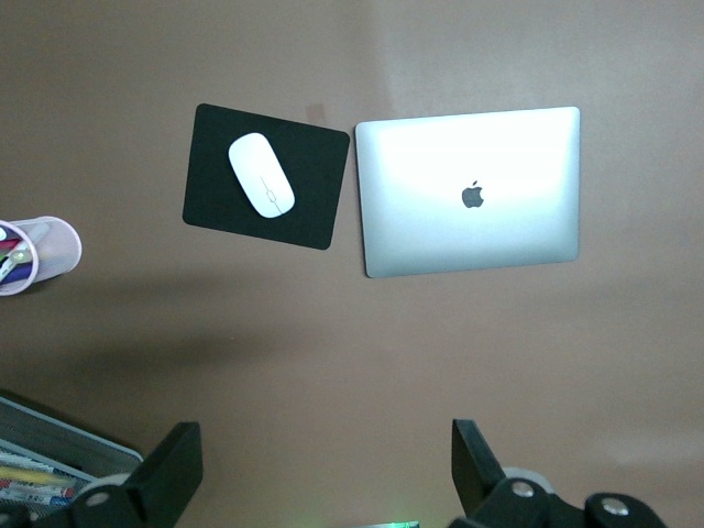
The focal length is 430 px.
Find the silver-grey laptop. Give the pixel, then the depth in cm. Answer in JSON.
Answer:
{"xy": [472, 193], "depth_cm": 58.2}

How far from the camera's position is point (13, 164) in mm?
565

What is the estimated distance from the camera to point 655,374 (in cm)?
64.6

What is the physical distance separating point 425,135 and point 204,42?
31.0cm

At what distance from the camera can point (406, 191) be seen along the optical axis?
1.901 ft

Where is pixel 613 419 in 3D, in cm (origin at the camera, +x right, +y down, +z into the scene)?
(40.1, 23.5, 65.8)

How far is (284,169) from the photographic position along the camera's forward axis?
575mm

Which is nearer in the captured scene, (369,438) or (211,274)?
(211,274)

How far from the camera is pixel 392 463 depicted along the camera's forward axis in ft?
2.171

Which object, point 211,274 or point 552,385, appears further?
point 552,385

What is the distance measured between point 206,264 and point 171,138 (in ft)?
0.574

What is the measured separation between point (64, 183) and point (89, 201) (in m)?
0.040

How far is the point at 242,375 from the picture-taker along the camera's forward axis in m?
0.628

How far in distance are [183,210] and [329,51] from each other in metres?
0.288

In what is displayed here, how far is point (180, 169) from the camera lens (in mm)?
572

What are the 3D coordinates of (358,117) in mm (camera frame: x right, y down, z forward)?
(3, -202, 566)

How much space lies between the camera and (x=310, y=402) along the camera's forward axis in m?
0.639
